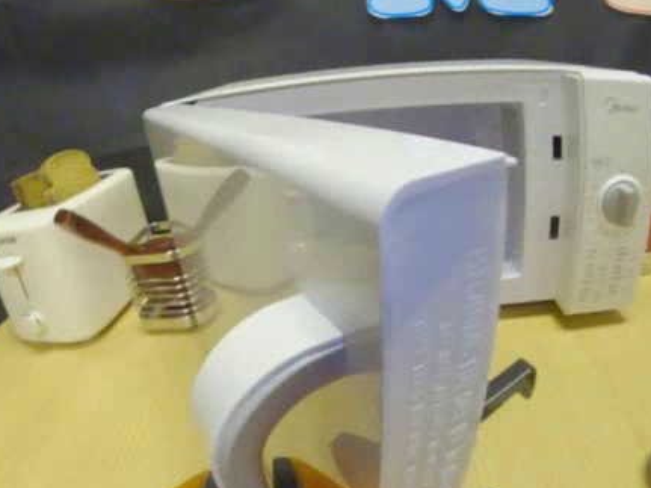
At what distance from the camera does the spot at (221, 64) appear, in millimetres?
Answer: 774
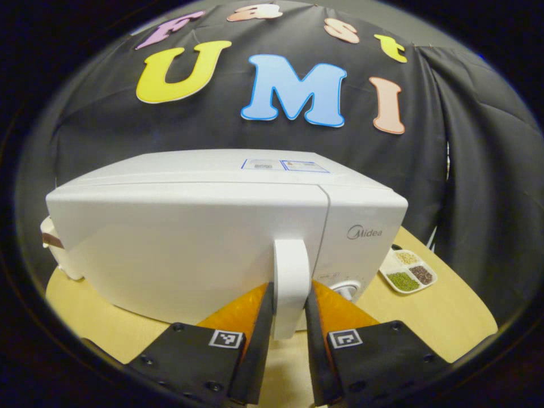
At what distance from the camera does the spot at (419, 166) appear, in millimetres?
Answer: 638
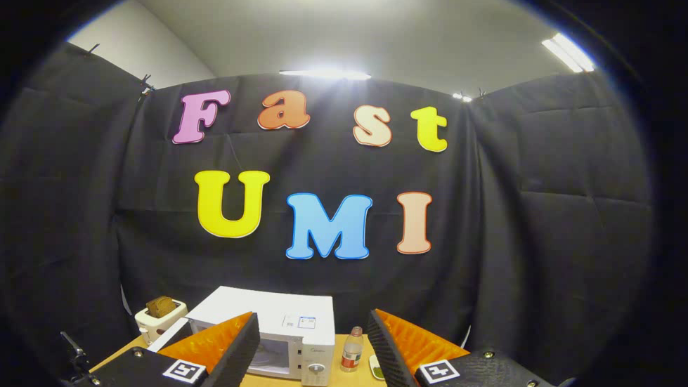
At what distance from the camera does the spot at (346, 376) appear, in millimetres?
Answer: 472
